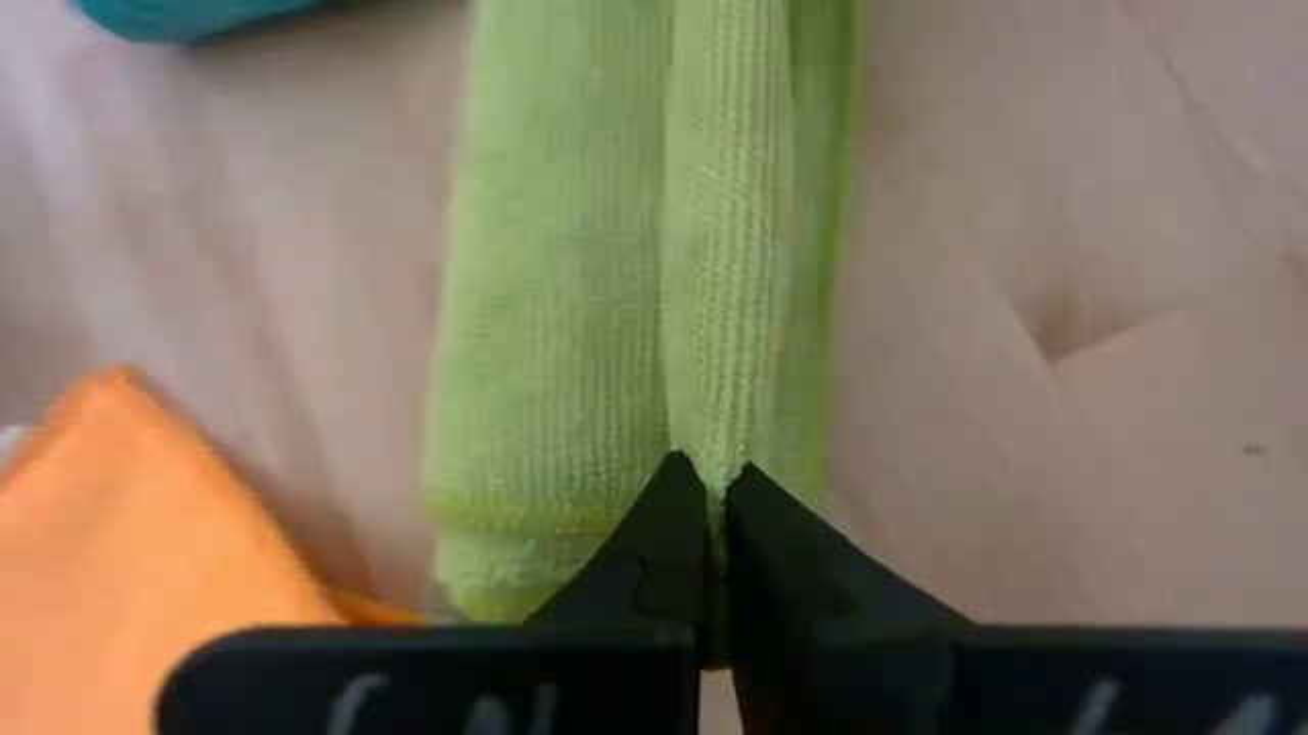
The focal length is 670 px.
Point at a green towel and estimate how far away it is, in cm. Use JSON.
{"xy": [634, 348], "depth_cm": 11.5}
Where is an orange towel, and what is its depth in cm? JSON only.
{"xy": [152, 564], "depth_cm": 13.9}
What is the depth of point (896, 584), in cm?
6.5
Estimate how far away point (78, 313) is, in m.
0.161
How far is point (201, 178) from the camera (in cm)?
16.0
